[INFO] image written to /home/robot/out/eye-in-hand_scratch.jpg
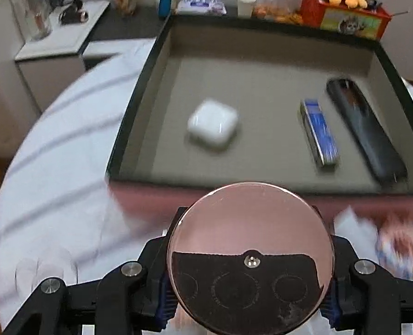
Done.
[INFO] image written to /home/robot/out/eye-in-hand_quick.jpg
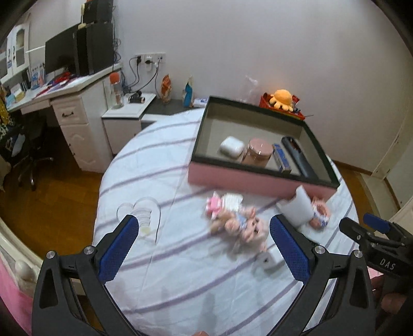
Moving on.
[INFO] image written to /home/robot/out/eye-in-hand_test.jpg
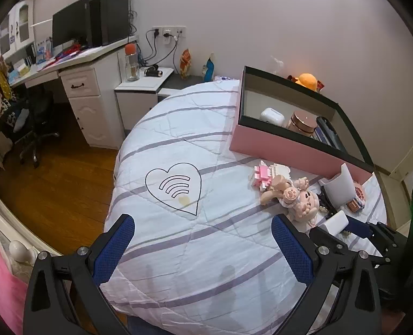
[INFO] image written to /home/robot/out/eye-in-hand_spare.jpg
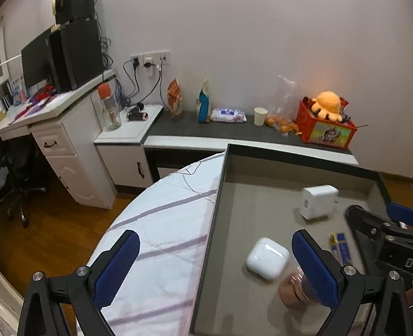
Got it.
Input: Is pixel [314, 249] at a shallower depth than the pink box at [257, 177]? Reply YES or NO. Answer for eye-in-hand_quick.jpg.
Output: YES
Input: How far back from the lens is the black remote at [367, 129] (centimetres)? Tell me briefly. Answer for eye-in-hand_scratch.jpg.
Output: 26.9 centimeters.
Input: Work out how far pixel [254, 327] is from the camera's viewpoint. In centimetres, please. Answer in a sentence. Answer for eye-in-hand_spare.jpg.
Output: I'd estimate 13.3 centimeters.
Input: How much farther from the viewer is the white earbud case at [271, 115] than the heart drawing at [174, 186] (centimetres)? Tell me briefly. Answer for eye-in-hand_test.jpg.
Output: 8.4 centimeters, approximately.
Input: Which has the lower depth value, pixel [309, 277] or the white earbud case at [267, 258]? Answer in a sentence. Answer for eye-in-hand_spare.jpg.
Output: Pixel [309, 277] is the nearer one.
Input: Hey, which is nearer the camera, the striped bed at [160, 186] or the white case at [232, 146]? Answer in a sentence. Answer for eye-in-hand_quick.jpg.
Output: The striped bed is in front.
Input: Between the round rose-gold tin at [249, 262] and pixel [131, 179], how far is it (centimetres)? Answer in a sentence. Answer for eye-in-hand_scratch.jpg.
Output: They're about 13.8 centimeters apart.
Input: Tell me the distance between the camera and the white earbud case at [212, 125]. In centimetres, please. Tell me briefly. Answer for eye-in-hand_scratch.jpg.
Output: About 26.2 centimeters.
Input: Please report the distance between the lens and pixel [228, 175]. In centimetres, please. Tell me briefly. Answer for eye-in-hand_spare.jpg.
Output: Around 27.8 centimeters.
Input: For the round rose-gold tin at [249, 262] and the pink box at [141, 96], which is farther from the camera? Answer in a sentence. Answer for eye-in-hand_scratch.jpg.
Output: It would be the pink box.
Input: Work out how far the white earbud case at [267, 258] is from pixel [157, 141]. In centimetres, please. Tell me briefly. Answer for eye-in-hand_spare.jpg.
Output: Estimated: 81.2 centimeters.
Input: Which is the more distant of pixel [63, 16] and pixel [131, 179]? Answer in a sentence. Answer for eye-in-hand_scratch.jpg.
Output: The more distant is pixel [63, 16].
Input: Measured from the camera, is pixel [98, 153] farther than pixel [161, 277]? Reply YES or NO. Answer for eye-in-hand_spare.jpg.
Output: YES
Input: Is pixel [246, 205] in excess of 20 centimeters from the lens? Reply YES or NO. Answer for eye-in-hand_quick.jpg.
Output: YES
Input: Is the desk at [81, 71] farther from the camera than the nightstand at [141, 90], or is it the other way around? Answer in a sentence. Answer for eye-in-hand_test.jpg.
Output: The nightstand is farther.
